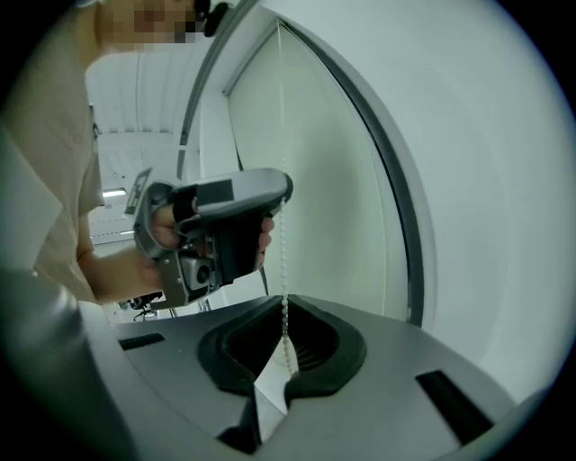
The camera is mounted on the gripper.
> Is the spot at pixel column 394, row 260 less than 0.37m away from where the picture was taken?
Yes.
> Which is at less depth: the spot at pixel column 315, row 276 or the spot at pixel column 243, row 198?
The spot at pixel column 243, row 198.
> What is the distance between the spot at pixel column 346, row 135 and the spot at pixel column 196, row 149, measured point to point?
1.967m.
